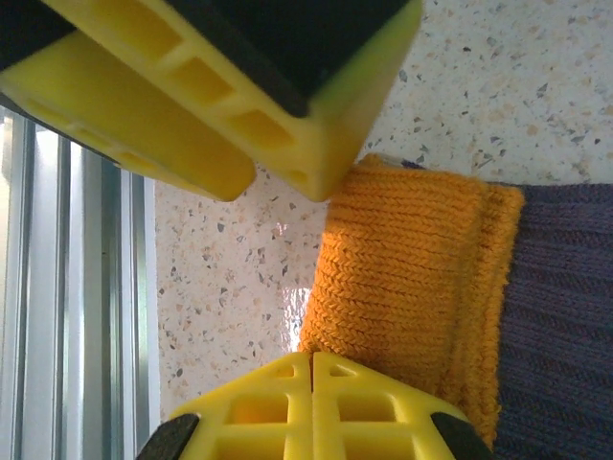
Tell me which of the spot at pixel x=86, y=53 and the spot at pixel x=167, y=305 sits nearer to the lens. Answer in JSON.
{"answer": "spot at pixel x=86, y=53"}
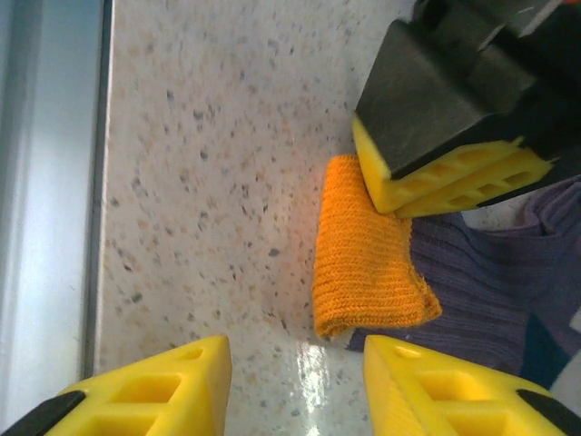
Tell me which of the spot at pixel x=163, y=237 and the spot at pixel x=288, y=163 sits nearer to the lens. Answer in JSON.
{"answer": "spot at pixel x=163, y=237"}
